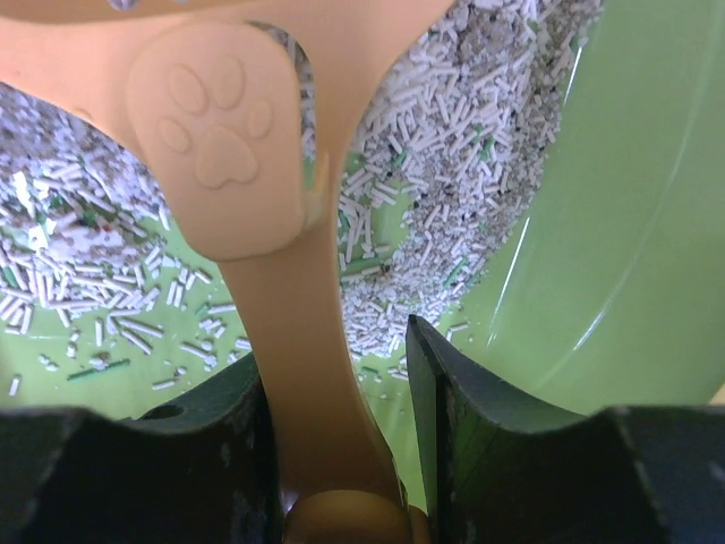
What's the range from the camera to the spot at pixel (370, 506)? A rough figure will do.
~10 cm
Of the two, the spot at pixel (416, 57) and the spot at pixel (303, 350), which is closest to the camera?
The spot at pixel (303, 350)
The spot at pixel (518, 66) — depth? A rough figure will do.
~13 cm
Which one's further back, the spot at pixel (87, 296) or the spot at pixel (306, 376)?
The spot at pixel (87, 296)
